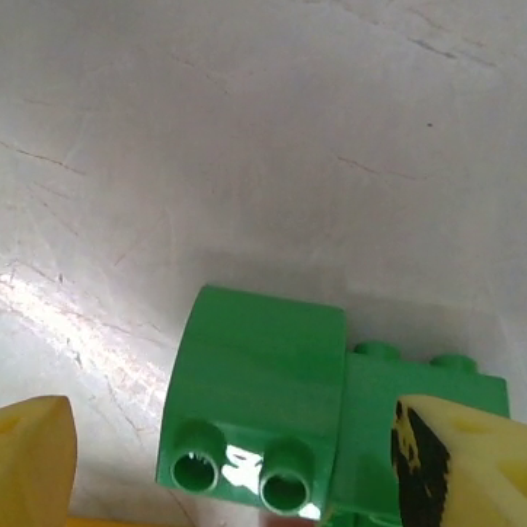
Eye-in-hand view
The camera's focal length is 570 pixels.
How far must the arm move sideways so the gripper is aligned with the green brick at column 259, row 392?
Looks like 5 mm to the right.
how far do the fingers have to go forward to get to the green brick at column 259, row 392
12 mm ahead.
